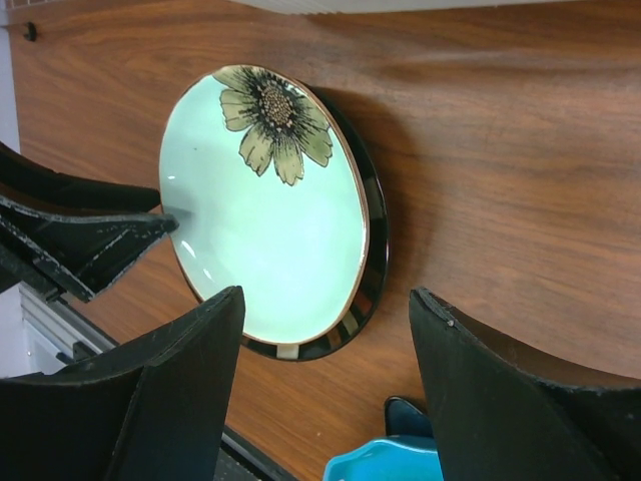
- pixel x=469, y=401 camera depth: 0.085m
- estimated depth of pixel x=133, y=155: 0.442m
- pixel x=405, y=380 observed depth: 0.308m
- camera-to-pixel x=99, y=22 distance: 0.426m
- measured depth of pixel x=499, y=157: 0.239m
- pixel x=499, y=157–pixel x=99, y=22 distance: 0.444m
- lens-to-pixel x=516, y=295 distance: 0.250m
